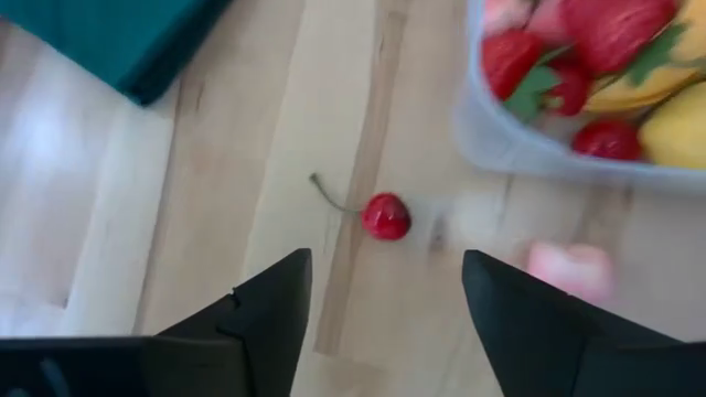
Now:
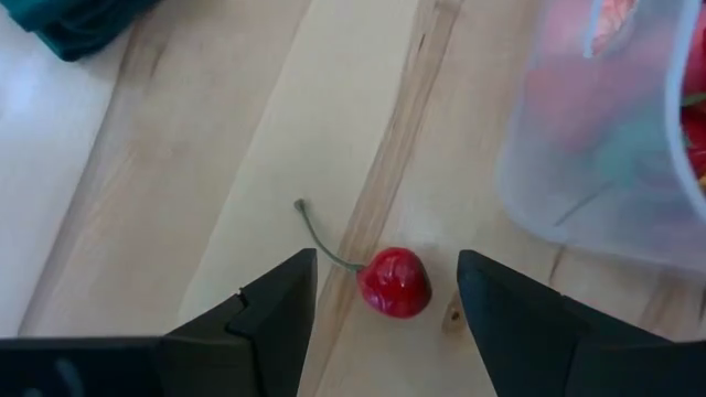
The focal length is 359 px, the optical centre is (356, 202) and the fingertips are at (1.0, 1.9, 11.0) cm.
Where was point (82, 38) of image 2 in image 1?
[150, 91]
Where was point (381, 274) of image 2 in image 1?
[374, 212]
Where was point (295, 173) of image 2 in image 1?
[306, 156]
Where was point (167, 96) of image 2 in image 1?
[210, 119]
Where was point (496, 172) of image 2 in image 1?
[452, 129]
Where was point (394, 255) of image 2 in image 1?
[382, 198]
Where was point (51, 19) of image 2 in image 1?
[132, 82]
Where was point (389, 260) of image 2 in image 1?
[379, 203]
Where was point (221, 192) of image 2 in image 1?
[257, 179]
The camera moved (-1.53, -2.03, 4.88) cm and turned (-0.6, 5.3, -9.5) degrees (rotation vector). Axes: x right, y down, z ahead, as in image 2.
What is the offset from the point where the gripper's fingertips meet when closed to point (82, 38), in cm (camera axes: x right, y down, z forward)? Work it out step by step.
Same point in image 1: (150, 91)
Lens distortion: small
With the camera's turn undone = (150, 91) rotated by (0.6, -5.3, 9.5) degrees = (126, 43)
Shift in x = 126 - 82 = 44 px
Pixels from centre = 126 - 356 = -230 px
Depth = (focal length * move right - pixels from centre * move ahead) / shift = (359 * (-1.53) - (-230) * 4.88) / 44 = (-549.27 - (-1122.4)) / 44 = 573.13 / 44 = 13.0 cm
Right of the camera: about -10.1 cm
Down from the camera: about -6.1 cm
From the fingertips = (right, down, depth) - fingertips = (-10.1, -6.1, 13.0) - (1.0, 1.9, 11.0) = (-11.1, -8.0, 2.0) cm
Between the fingers? no
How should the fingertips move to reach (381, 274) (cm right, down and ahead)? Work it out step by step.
Same point in image 1: (374, 212)
Lens distortion: small
With the camera's turn undone = (374, 212) rotated by (0.6, -5.3, 9.5) degrees = (339, 208)
Shift in y = 208 - 274 = -66 px
Pixels from centre = 208 - 202 = 6 px
Depth = (focal length * move down - pixels from centre * move ahead) / shift = (359 * (-2.03) - 6 * 4.88) / (-66) = (-728.77 - 29.28) / (-66) = -758.05 / (-66) = 11.5 cm
Right of the camera = (x - centre x) * depth / focal length = (381 - 356) * 11.5 / 359 = 0.8 cm
Down from the camera = (y - centre y) * depth / focal length = (274 - 202) * 11.5 / 359 = 2.3 cm
From the fingertips = (right, down, depth) - fingertips = (0.8, 2.3, 11.5) - (1.0, 1.9, 11.0) = (-0.2, 0.4, 0.5) cm
Between the fingers? yes
